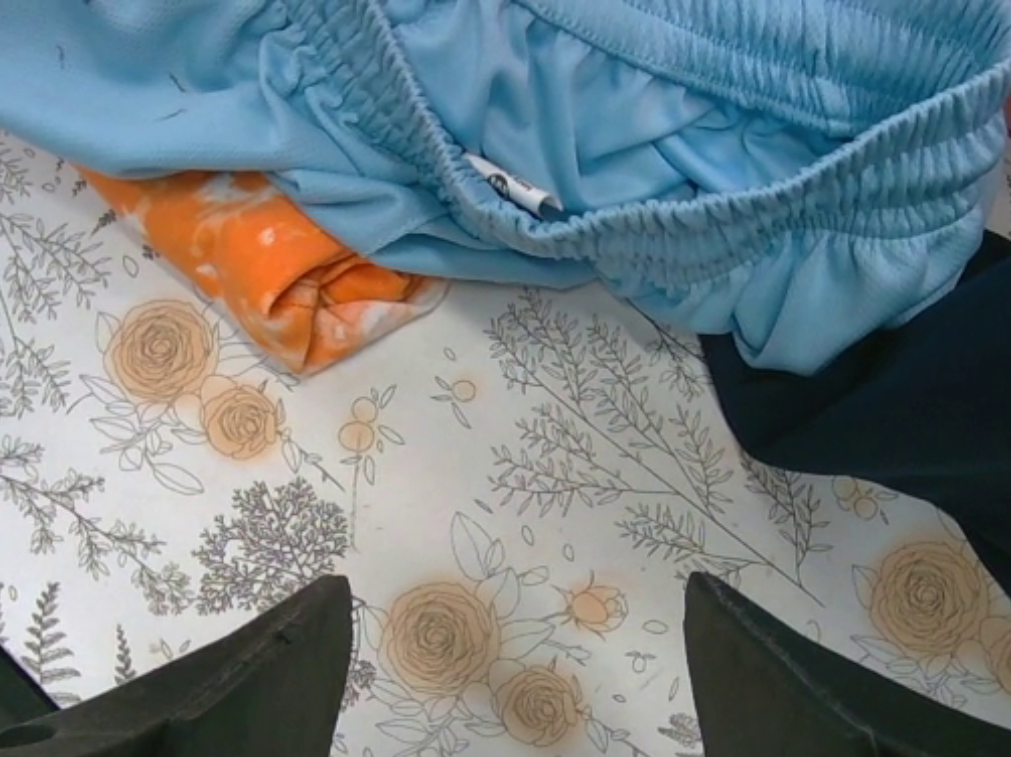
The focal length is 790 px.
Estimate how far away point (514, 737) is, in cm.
27.1
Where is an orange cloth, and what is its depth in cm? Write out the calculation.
Pixel: (311, 300)
Opposite edges: (222, 298), (283, 196)
Size in pixels = sqrt((283 - 222)^2 + (298 - 196)^2) = 119 px
Real size: about 3.9 cm
Depth = focal length * real size / size in pixels = 790 * 3.9 / 119 = 25.9 cm
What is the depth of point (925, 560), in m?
0.278
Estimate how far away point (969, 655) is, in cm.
27.4
